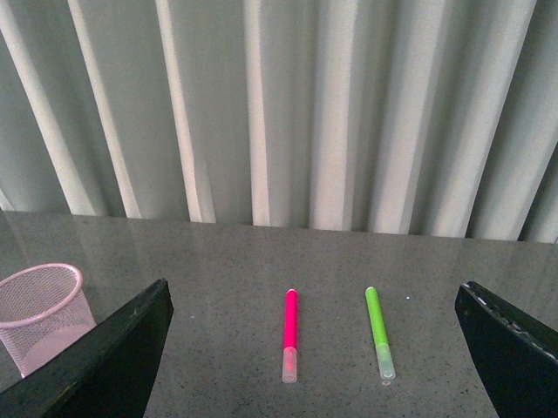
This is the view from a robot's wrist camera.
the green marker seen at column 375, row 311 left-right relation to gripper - right
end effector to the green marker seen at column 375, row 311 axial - 24.8 cm
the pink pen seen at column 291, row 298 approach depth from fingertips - 27.2 cm
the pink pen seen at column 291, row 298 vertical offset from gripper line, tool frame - 26.3 cm down
